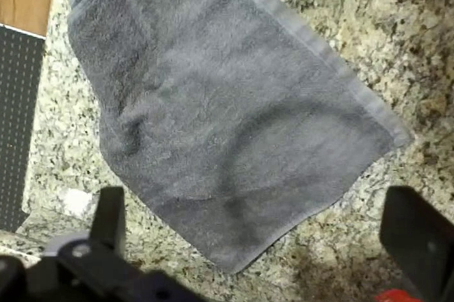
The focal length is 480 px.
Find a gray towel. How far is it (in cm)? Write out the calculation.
Position in the image: (247, 128)
Edges: (117, 175), (289, 9)
Size in pixels = √((289 - 117)² + (175 - 9)²) = 239 px
Physical size ≈ 29.7 cm
Depth = focal length × physical size / size in pixels = 480 × 29.7 / 239 = 59.6 cm
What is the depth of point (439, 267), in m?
0.13
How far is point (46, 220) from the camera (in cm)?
68.8
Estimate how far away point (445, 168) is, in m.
0.58
